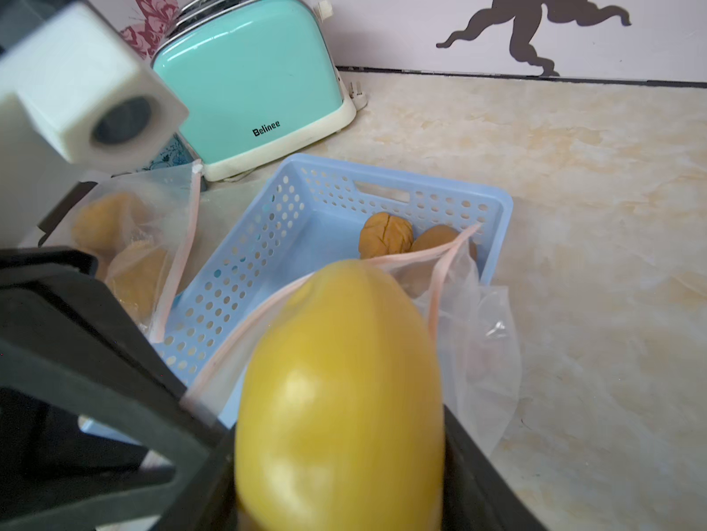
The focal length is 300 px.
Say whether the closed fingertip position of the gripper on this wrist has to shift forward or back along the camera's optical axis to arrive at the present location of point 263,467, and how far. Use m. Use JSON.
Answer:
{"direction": "back", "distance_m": 0.034}

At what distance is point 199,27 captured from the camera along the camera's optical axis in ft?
1.159

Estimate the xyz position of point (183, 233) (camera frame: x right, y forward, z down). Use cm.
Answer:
(-19.2, 32.9, -3.4)

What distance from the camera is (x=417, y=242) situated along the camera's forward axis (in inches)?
11.81

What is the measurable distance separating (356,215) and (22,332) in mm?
321

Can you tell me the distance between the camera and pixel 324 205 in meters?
0.393

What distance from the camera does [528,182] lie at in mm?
351

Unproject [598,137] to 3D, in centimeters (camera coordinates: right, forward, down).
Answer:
(29.1, 35.5, -14.2)

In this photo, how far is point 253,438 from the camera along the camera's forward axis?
6.5 centimetres

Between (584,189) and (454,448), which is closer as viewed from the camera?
(454,448)

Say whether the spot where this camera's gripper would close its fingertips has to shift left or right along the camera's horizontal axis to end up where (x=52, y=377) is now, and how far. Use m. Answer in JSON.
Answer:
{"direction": "left", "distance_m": 0.075}

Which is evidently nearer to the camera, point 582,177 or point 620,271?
point 620,271

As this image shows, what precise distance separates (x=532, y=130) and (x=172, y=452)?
1.535 feet

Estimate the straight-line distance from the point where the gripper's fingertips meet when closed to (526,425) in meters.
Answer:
0.212

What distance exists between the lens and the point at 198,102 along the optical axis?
40.1cm

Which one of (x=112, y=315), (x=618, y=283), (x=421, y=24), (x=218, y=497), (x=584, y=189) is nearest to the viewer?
(x=218, y=497)

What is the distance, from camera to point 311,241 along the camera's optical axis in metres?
0.387

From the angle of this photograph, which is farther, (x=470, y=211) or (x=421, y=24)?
(x=421, y=24)

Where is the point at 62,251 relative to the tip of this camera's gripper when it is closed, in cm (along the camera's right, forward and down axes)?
(-11.6, 2.0, -5.3)

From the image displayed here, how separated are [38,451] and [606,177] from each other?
1.526ft

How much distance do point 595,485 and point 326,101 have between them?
1.585 ft

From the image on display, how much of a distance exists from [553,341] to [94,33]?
1.075 feet

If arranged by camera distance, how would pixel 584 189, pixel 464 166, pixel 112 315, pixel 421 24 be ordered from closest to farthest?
pixel 112 315 → pixel 584 189 → pixel 464 166 → pixel 421 24

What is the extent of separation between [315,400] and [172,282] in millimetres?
285

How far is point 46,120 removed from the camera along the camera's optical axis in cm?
6.7

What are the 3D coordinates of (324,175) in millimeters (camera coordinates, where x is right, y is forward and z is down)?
(-35, 346, -99)

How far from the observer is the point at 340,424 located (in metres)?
0.061
